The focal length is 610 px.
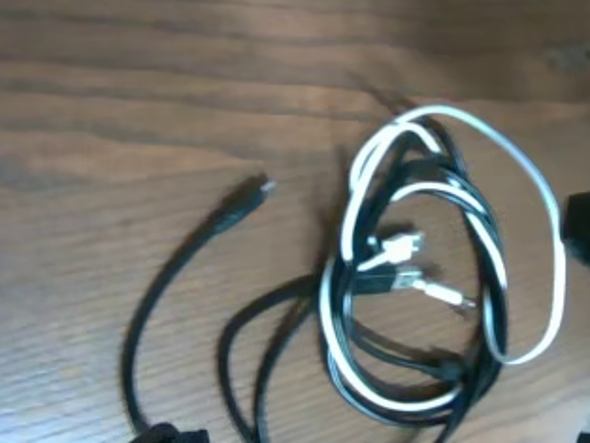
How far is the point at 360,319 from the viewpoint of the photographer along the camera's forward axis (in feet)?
0.962

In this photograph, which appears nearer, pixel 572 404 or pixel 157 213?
pixel 157 213

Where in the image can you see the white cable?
(558, 264)

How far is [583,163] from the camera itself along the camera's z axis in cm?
37.4

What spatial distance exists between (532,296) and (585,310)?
0.051m

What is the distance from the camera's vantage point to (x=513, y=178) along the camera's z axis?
0.345 m

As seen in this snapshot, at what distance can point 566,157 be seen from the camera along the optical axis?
0.367 metres

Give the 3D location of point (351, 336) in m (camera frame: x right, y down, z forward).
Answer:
(0.027, 0.054, 0.287)

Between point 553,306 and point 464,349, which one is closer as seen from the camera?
point 464,349

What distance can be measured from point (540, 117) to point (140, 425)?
0.906ft

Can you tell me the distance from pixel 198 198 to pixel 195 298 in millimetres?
41

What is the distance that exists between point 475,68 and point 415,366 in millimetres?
169

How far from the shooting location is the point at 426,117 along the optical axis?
31.9 cm

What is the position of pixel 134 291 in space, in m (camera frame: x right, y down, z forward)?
(-0.061, 0.027, 0.249)

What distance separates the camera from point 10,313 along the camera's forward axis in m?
0.231

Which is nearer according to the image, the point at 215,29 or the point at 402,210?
the point at 215,29

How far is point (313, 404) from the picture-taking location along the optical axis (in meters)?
0.279

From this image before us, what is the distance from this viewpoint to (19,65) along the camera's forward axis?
23.8 centimetres
